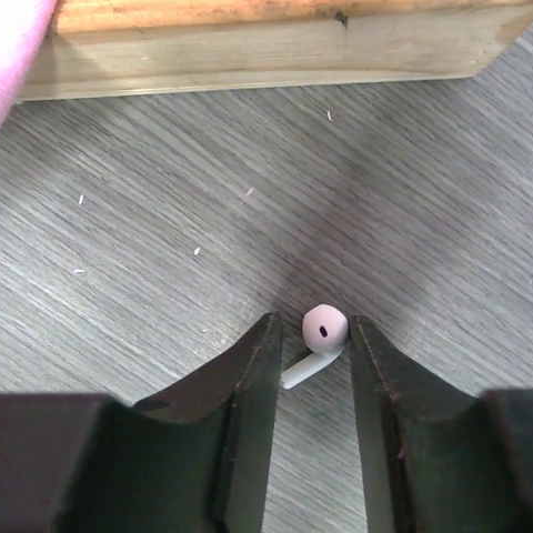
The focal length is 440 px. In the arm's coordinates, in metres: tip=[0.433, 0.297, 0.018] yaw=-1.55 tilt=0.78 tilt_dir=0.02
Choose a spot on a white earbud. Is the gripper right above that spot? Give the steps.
White earbud: pixel (323, 322)
Going straight down, the gripper lands at: (315, 323)
Offset right in the picture ≈ 0.003 m
Offset up in the picture ≈ 0.001 m
Picture right, in the arm's axes = (cos(yaw), sin(yaw)) = (cos(-1.55), sin(-1.55)) = (0.021, -1.000)
Picture up, in the arm's axes = (-sin(yaw), cos(yaw)) = (1.000, 0.021)
Move = offset right * picture right + offset up * picture up = 0.003 * (0.021, -1.000) + 0.001 * (1.000, 0.021) = (0.001, -0.003) m
New position = tip + move = (0.433, 0.297) + (0.001, -0.003) = (0.434, 0.294) m
Distance to move = sqrt(0.001^2 + (-0.003)^2) = 0.003 m
Lined up (within 0.02 m)? 0.003 < 0.02, so yes
